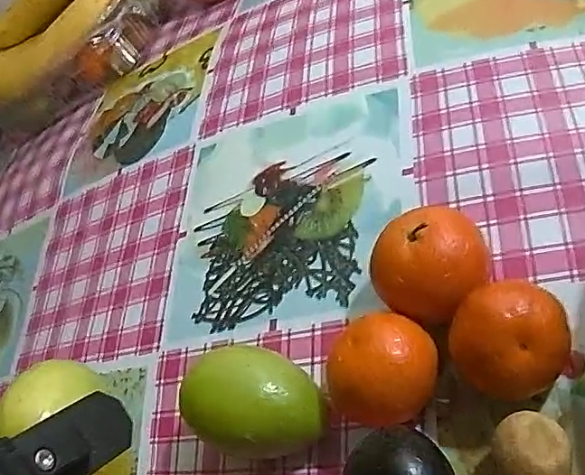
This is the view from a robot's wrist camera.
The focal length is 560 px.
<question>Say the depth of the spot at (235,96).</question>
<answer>The spot at (235,96) sits about 12.7 in away.</answer>
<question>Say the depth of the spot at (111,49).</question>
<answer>The spot at (111,49) sits about 16.1 in away.</answer>
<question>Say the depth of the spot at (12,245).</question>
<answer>The spot at (12,245) sits about 15.1 in away.</answer>
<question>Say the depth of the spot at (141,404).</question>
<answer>The spot at (141,404) sits about 9.5 in away.</answer>
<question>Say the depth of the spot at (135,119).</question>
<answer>The spot at (135,119) sits about 14.4 in away.</answer>
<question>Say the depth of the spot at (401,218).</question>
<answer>The spot at (401,218) sits about 7.2 in away.</answer>
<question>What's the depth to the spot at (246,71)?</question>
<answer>Depth: 13.0 in.</answer>
